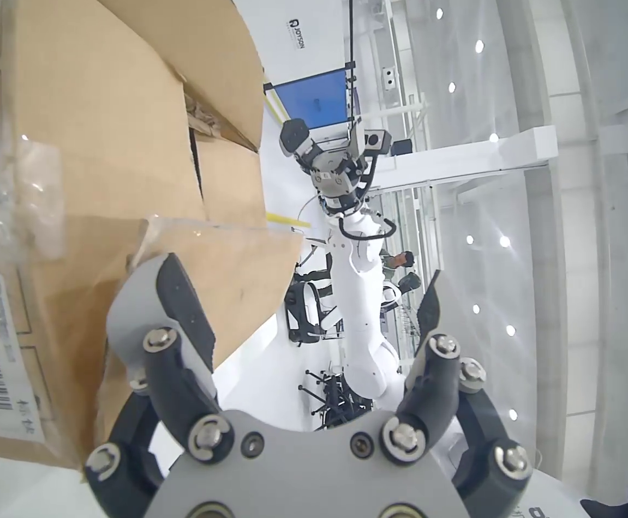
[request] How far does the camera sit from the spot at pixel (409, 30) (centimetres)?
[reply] 551.4 cm
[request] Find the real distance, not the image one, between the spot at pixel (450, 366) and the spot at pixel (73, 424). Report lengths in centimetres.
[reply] 15.0 cm
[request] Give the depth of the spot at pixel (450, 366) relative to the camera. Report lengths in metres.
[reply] 0.077 m
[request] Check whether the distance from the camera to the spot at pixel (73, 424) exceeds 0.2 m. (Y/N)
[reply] N
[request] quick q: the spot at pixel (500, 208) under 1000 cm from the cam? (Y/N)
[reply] Y
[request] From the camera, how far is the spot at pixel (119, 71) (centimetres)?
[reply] 14.4 cm
